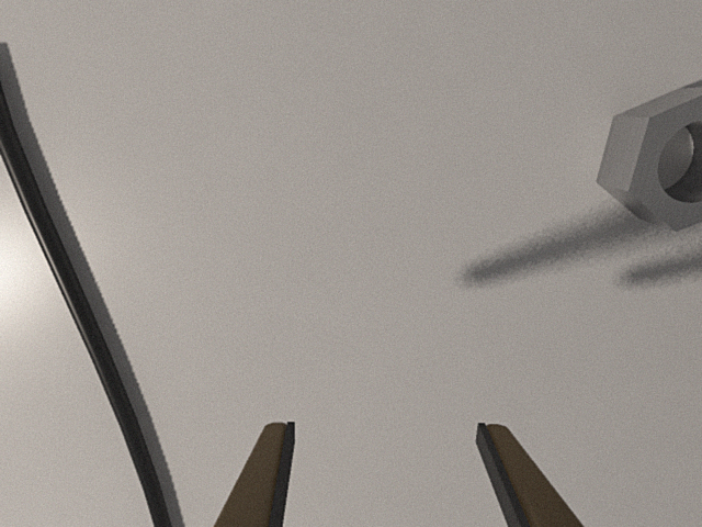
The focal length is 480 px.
Distance of the spot at pixel x=640, y=475 from the lens? I need it in cm. A rough figure will do. Say it as you would aloud.
Seventeen centimetres
Give the depth of the spot at pixel x=468, y=496 relative to the camera. I need it in cm. A rough figure will do. Say it as you would aloud.
Seventeen centimetres
In three-dimensional space, how far apart are the nut at pixel x=642, y=153 and the spot at pixel x=640, y=475? I need it in cm. A rough figure will do. Say it as you would aloud.
Twelve centimetres
The spot at pixel x=238, y=235 further away than the nut at pixel x=642, y=153?
Yes
